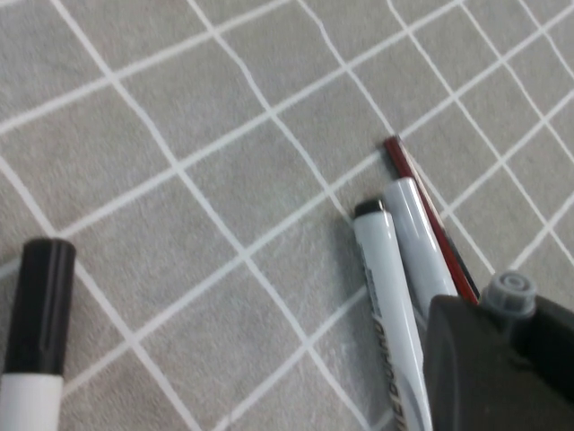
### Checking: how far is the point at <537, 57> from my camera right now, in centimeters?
Somewhere near 30.0 cm.

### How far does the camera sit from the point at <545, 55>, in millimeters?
Maybe 304 mm.

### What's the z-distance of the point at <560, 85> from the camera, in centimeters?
It's roughly 30.1 cm from the lens.

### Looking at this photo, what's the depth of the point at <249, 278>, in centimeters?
I'd estimate 19.0 cm.

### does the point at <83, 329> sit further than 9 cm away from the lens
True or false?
true

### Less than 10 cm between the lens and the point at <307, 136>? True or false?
false

